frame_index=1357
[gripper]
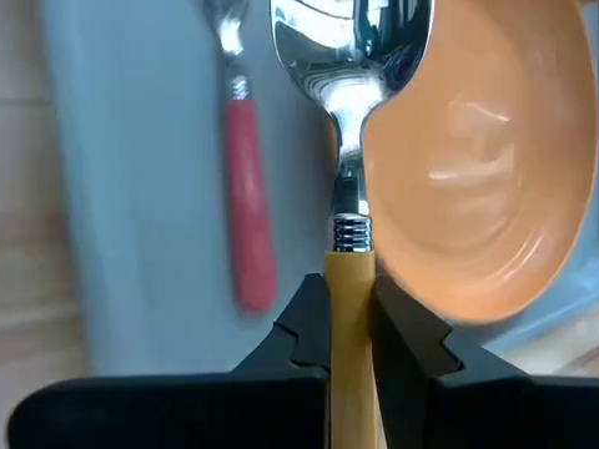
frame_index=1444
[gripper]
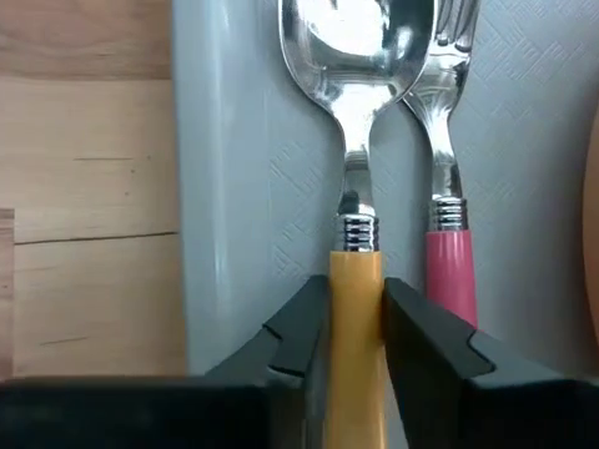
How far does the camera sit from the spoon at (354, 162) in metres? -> 0.102
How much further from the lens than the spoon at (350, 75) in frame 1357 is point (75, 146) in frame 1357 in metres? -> 0.061
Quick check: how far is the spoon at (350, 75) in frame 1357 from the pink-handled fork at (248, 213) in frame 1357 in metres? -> 0.097
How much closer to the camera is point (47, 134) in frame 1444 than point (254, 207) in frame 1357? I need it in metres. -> 0.086
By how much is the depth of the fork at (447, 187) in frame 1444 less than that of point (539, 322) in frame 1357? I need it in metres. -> 0.230
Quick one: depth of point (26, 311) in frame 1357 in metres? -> 0.160
